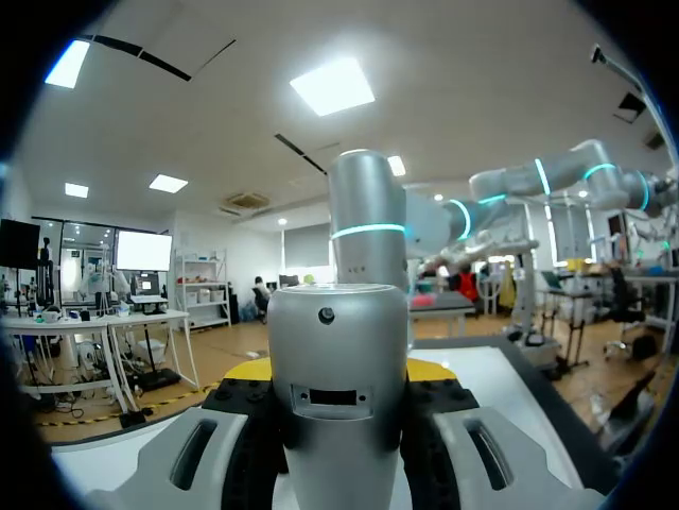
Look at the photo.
<question>Need to know if pixel (215, 296) is further from the camera than pixel (241, 129). Yes or no?</question>
<answer>Yes</answer>
<question>Work out how far pixel (215, 296) is from pixel (203, 378). A rough figure will do. Tell me briefly.</question>
<answer>Straight line: 2.9 m.</answer>
<question>Is the camera closer to pixel (386, 119) than to pixel (203, 378)? Yes or no?</question>
<answer>No</answer>
<question>the depth at pixel (271, 155)? A rough figure will do. Tell me briefly.</question>
<answer>Pixel (271, 155) sits about 2.6 m away.</answer>
